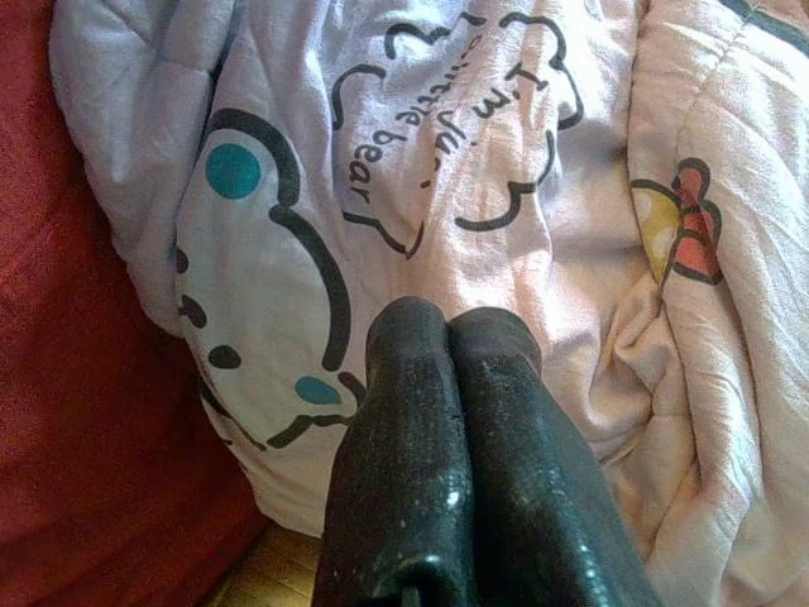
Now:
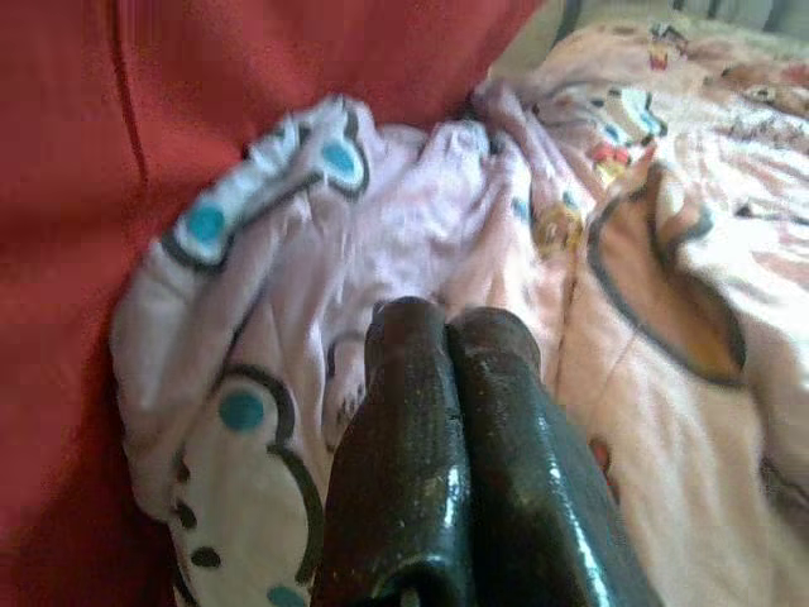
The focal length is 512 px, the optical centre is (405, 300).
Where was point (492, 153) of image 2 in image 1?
out of view
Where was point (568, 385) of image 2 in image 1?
[641, 109]
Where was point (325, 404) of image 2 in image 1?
[335, 157]
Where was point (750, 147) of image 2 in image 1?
out of view
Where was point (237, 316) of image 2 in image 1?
[209, 51]
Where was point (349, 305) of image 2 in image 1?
[353, 28]
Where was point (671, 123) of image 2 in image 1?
out of view
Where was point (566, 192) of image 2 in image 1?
out of view
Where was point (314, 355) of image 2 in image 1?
[313, 95]
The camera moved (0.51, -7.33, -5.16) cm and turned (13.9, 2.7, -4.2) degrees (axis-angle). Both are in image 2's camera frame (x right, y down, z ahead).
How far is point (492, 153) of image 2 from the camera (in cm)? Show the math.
Same point in image 1: out of view, so can't triangulate
Depth ~ 52.6 cm
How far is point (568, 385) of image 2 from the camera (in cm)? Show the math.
Same point in image 1: (641, 109)
Lens distortion: small
Corrected for the turn = (641, 109) rotated by (-13.9, -2.7, 4.2) degrees = (609, 259)
Disparity in y = 259 - 385 = -126 px
Pixels from centre = 259 - 300 = -41 px
Depth = (focal length * move down - pixels from centre * move ahead) / disparity = (512 * (-7.33) - (-41) * (-5.16)) / (-126) = (-3752.96 - 211.56) / (-126) = -3964.52 / (-126) = 31.5 cm
